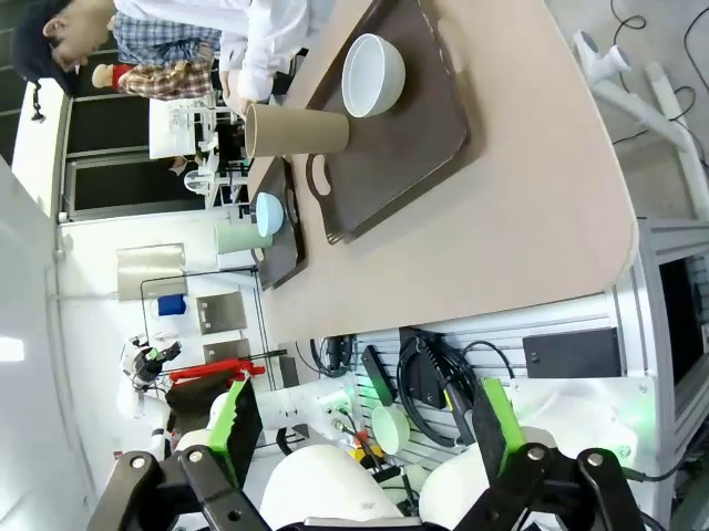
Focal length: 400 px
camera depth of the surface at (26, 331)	107.1in
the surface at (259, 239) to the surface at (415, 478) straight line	29.1in
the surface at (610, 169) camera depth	10.6in
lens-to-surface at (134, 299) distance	161.9in
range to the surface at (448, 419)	29.0in
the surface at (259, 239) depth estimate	43.4in
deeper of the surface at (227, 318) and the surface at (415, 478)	The surface at (227, 318)
